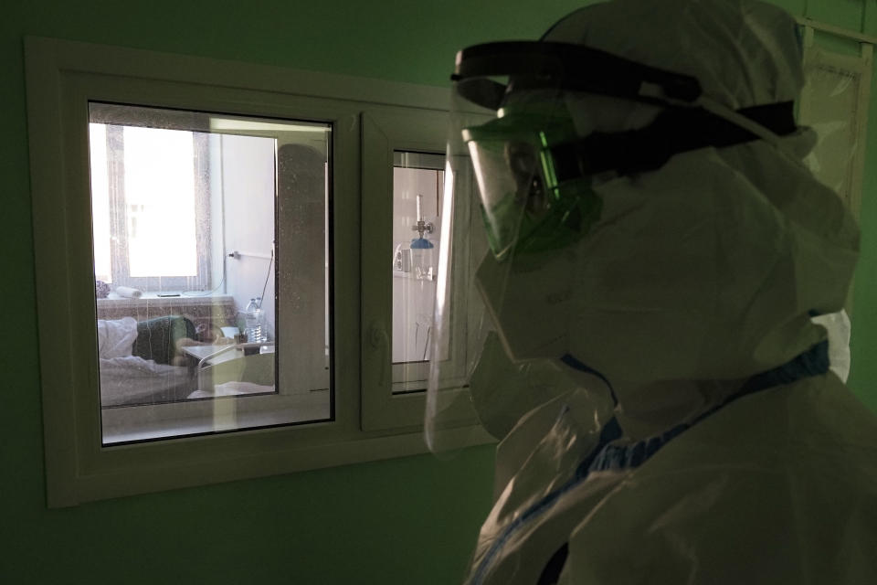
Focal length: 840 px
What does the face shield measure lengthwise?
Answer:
about 0.301 meters
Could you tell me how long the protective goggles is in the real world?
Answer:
about 0.234 meters
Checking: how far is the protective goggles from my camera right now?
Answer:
about 0.578 meters
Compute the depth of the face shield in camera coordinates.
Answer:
about 0.589 meters
